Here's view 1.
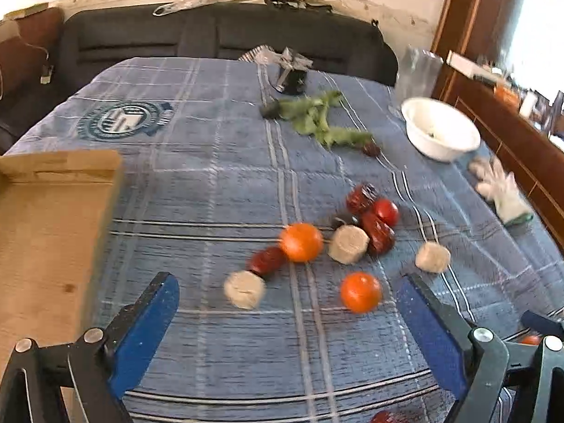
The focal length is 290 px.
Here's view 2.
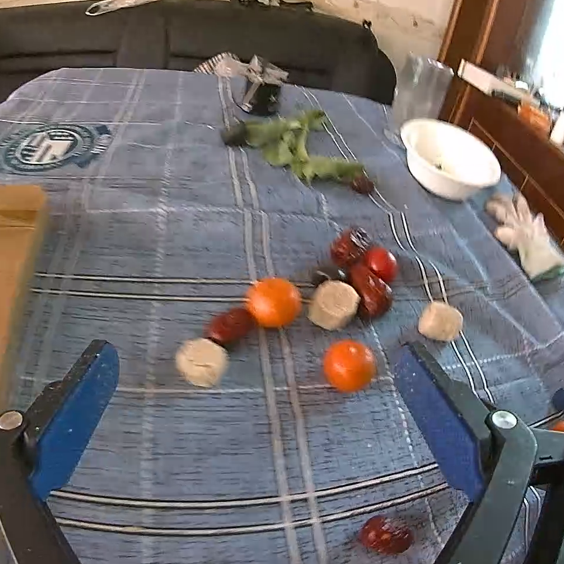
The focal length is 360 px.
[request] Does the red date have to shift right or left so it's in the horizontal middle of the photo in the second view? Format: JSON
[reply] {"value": "left"}
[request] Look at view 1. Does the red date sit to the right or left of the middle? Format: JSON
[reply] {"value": "right"}
